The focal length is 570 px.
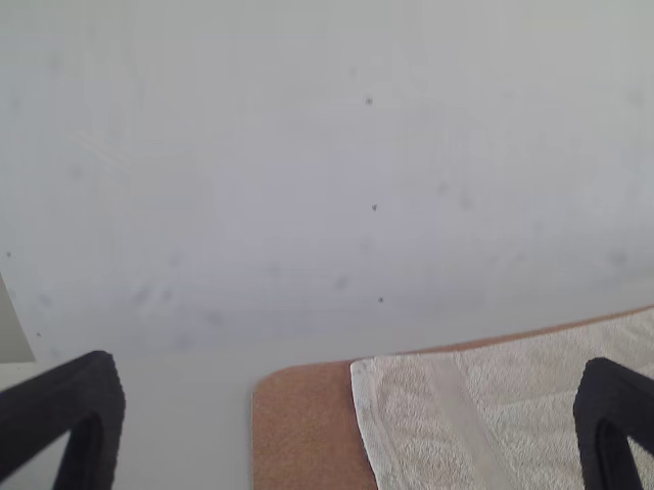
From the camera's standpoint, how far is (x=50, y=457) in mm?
359

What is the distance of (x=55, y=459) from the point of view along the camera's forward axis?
1.172 ft

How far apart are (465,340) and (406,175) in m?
0.310

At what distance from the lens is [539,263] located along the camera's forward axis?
0.826 metres

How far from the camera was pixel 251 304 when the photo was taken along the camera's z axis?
79.7 cm

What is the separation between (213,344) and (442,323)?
433mm

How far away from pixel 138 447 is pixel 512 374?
11.94 inches

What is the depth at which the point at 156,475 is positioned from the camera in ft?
1.176

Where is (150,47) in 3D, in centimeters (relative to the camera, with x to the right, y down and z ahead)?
(-24.7, -25.5, 60.8)

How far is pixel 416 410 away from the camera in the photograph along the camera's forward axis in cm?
40.6

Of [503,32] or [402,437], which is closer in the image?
[402,437]

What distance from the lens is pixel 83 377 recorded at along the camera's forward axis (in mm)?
78

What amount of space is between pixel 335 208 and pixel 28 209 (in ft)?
1.476

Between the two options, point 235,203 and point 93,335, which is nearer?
point 235,203

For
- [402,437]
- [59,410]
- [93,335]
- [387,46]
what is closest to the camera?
[59,410]

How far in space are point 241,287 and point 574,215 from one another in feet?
1.651

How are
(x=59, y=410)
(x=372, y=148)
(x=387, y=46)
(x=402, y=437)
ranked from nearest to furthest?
(x=59, y=410)
(x=402, y=437)
(x=387, y=46)
(x=372, y=148)

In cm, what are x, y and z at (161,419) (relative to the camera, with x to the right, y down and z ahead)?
(-15.3, 13.2, 41.4)

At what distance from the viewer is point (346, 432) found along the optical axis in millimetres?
393

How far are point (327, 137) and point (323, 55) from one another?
107 mm

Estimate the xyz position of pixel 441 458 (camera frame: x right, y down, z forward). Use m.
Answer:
(0.061, 0.139, 0.359)

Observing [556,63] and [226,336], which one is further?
[226,336]

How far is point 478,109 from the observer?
2.304 feet
